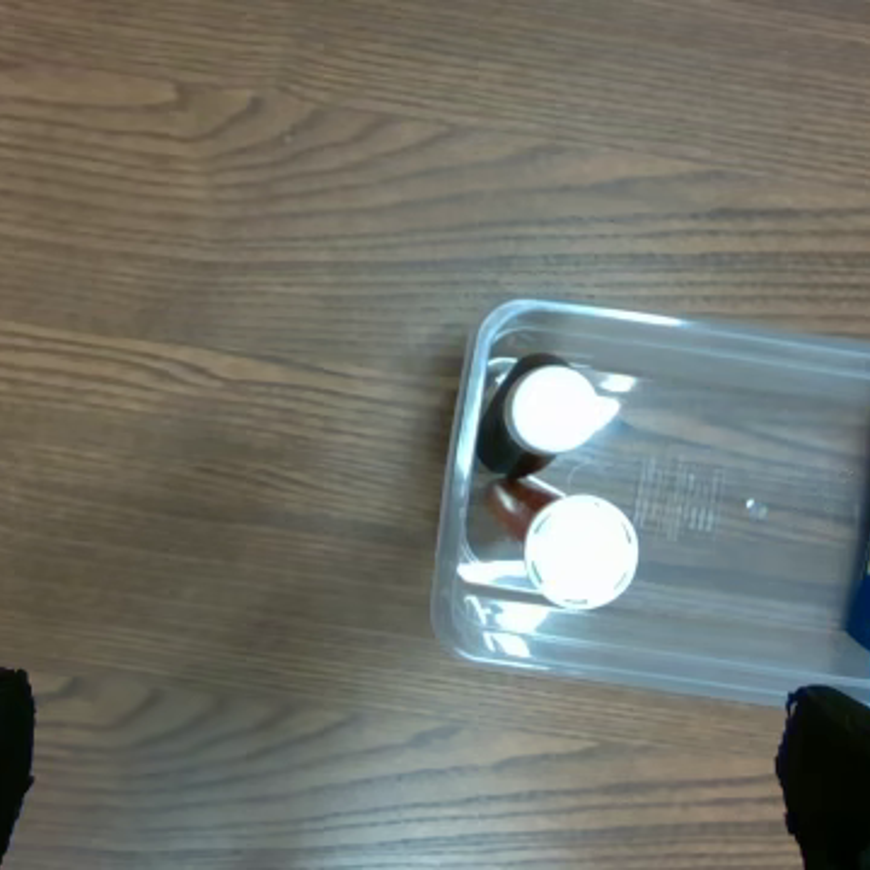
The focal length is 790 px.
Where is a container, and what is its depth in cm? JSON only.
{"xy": [731, 457], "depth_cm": 38.1}
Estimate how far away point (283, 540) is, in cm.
37.1
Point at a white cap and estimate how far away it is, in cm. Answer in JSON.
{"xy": [581, 540], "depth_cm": 23.5}
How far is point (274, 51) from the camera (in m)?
0.370
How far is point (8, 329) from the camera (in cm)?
36.5
